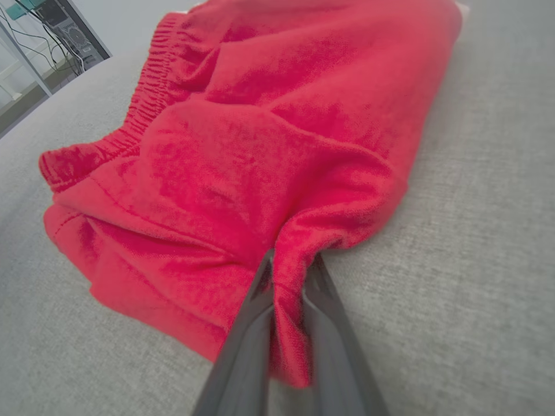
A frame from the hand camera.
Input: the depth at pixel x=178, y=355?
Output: 100 millimetres.
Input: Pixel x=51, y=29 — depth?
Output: 1259 millimetres.
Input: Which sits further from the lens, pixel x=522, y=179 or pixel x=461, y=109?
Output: Pixel x=461, y=109.
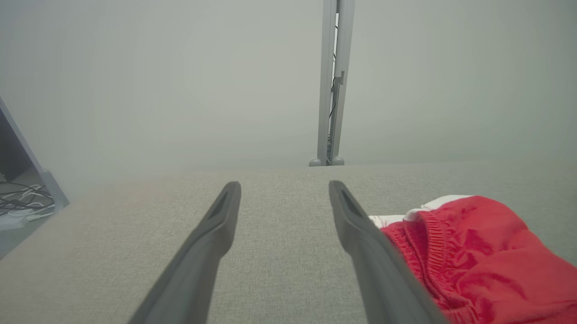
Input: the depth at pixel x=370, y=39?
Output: 587 millimetres.
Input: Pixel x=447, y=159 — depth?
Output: 747 millimetres.
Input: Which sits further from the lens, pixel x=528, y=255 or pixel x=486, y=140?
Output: Pixel x=486, y=140.
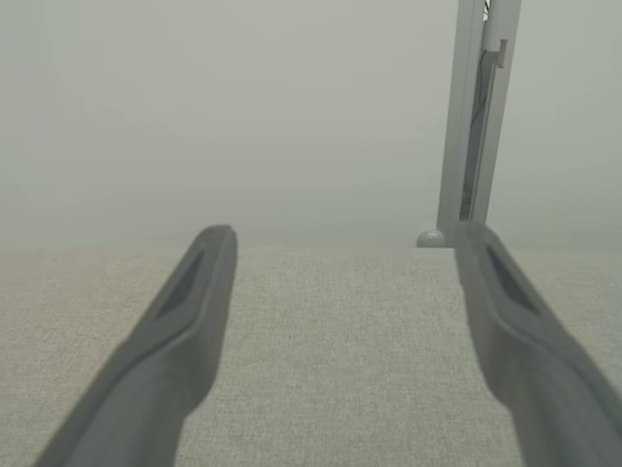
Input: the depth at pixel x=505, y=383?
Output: 80 millimetres.
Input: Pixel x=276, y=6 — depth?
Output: 677 millimetres.
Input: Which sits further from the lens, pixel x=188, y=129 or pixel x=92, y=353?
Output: Pixel x=188, y=129.
